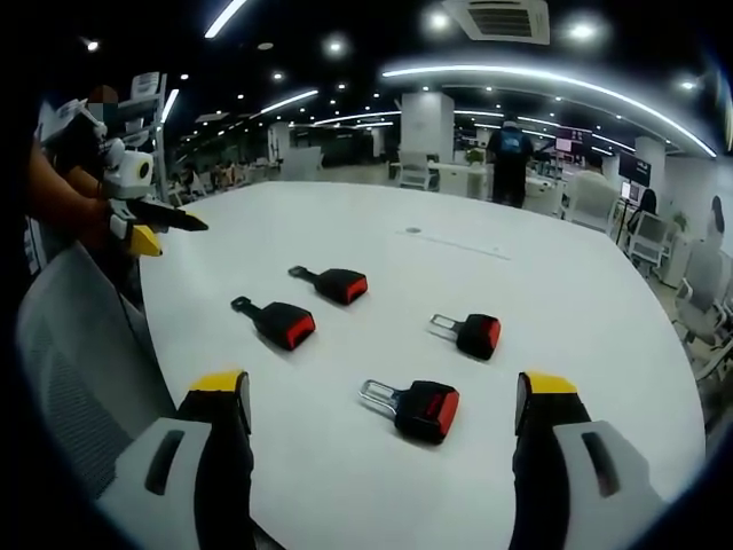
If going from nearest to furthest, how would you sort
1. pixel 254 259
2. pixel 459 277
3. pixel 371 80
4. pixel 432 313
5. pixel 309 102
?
pixel 432 313 < pixel 459 277 < pixel 254 259 < pixel 371 80 < pixel 309 102

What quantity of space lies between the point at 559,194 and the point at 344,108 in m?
5.32

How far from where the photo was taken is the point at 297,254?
1.682 feet

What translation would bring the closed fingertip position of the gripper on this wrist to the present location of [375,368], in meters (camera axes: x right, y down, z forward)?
(-0.003, 0.043, 0.120)

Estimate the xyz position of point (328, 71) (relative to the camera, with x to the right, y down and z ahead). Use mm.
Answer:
(-970, -4161, 3740)

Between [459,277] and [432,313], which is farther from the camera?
[459,277]

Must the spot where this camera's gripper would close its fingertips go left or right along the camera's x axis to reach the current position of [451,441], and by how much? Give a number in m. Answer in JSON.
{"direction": "right", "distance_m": 0.062}

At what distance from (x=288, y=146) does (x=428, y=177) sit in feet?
15.09

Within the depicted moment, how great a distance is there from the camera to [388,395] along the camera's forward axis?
0.21m

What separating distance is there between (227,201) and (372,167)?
460.1 centimetres

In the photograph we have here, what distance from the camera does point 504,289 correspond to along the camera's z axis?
0.38 metres

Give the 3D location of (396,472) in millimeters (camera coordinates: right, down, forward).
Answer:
(18, 159, 141)

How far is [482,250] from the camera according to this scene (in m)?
0.53

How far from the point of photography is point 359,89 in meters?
4.57

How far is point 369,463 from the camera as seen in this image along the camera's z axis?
149 mm

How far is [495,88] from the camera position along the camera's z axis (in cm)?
342.6

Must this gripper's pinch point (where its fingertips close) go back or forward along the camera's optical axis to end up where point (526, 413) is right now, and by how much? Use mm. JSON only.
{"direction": "back", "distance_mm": 59}

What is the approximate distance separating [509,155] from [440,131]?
257.4cm

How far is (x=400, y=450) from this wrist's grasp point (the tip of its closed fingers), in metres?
0.10

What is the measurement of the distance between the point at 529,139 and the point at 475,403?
10.591ft

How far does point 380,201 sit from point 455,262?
619 mm

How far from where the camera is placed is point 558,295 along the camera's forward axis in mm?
352

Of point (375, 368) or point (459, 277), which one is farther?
point (459, 277)

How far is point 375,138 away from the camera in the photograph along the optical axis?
5434 millimetres

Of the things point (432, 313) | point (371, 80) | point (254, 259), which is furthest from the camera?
point (371, 80)

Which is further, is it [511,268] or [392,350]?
[511,268]

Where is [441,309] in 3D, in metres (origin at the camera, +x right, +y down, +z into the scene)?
(0.096, 0.057, 0.336)
